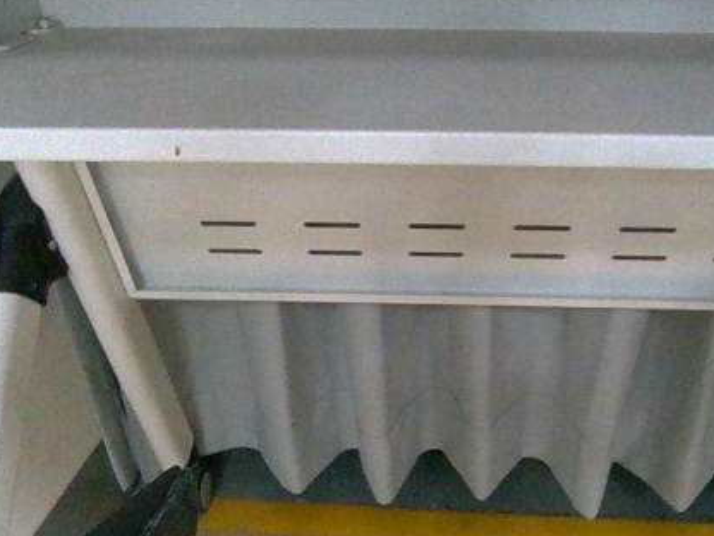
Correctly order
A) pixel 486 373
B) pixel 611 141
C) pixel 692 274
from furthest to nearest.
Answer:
1. pixel 486 373
2. pixel 692 274
3. pixel 611 141

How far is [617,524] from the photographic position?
0.78 metres

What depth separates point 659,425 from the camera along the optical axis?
2.375 ft

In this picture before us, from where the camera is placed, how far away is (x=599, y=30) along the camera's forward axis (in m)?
0.51

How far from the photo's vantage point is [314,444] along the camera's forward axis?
31.16 inches

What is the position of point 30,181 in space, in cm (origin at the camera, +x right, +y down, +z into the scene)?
(-24.2, -6.3, 53.1)

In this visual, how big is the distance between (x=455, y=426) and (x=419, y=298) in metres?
0.21

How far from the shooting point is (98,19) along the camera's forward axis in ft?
1.69

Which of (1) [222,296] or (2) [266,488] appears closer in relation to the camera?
(1) [222,296]

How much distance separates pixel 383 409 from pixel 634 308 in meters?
0.28

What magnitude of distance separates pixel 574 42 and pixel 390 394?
1.319 ft

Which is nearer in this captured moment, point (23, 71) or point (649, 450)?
point (23, 71)

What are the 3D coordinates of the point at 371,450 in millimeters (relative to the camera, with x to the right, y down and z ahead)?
(16, 201, 741)

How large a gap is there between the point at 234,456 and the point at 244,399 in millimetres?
103

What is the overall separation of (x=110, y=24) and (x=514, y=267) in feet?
1.20

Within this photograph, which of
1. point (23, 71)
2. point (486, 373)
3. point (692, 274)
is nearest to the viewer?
point (23, 71)

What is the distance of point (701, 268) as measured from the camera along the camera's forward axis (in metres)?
0.57

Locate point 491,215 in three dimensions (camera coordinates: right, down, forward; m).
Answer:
(0.111, -0.043, 0.564)

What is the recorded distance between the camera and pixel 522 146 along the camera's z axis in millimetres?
395

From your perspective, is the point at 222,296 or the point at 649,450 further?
the point at 649,450

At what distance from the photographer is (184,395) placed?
780 millimetres

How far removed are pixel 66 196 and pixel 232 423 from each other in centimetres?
34.8

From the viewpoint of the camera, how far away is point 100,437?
0.80m
